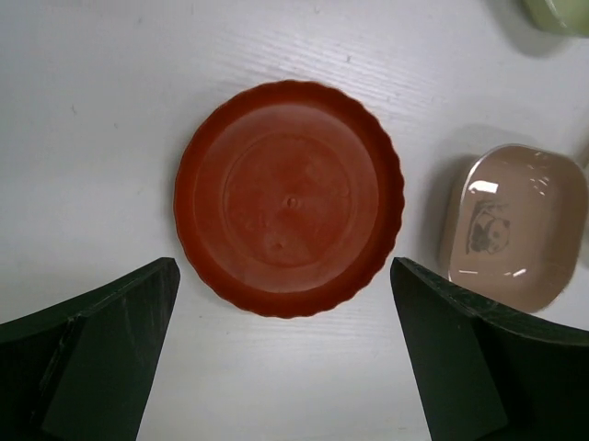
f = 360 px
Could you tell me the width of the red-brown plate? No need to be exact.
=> 7 inches
